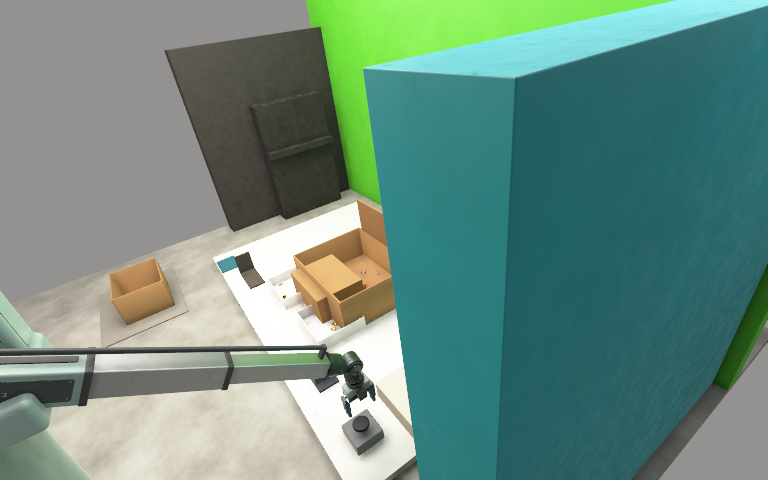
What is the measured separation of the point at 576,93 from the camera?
1.150 ft

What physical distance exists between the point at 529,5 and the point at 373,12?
3.891ft

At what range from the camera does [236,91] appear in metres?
2.901

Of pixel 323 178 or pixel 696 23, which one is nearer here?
pixel 696 23

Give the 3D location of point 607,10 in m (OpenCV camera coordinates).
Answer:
(0.797, -0.819, 1.383)

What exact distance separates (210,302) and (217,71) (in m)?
1.642

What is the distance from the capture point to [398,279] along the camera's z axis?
2.006 ft

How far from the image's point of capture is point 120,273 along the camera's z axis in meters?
2.544

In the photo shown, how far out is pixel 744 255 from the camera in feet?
3.350

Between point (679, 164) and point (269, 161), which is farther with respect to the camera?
point (269, 161)

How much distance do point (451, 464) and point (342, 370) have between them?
0.600 meters

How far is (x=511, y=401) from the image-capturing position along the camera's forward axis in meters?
0.518

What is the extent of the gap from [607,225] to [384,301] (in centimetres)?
164.8

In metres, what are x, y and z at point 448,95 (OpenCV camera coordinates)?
(0.061, -0.137, 0.368)

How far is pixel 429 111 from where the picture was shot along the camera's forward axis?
399mm

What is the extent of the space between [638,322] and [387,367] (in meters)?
1.261

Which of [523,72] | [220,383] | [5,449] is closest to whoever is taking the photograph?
[523,72]

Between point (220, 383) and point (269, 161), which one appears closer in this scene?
point (220, 383)

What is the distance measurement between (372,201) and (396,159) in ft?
9.853

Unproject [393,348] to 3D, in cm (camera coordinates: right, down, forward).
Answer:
(4.7, 53.1, 189.8)

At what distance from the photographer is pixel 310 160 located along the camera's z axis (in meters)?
3.289

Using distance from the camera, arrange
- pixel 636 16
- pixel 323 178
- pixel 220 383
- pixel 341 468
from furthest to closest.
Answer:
1. pixel 323 178
2. pixel 341 468
3. pixel 220 383
4. pixel 636 16

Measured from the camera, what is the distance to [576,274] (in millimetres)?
488
